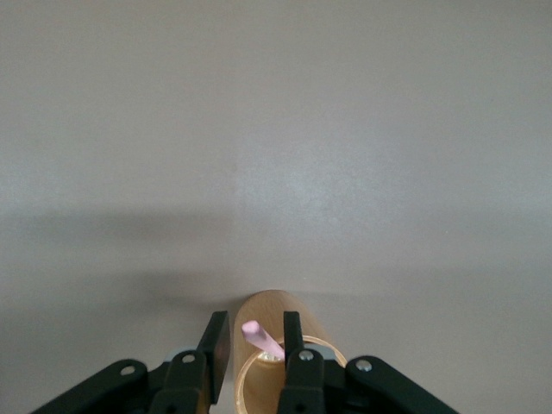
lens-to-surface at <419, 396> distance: 9.4 cm
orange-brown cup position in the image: <274, 322>
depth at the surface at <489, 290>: 36.6 cm
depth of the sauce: No sauce in view
